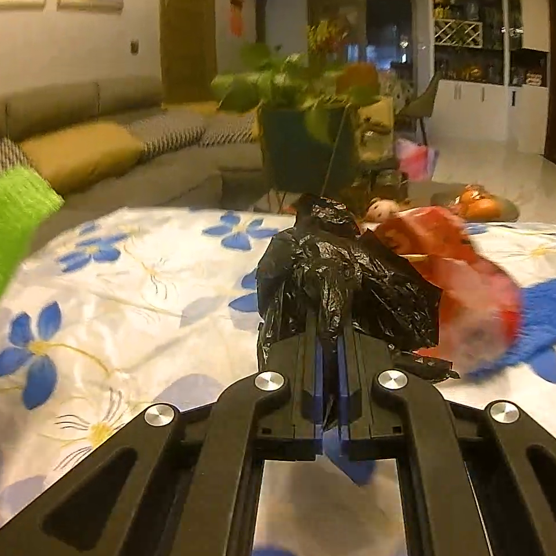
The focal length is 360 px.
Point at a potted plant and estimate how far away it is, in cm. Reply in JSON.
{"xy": [308, 120], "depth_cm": 50.6}
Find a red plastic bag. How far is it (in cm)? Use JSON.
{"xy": [482, 304], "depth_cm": 20.6}
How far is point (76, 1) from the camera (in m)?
1.418
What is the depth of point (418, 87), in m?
4.412
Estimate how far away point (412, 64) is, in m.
4.348
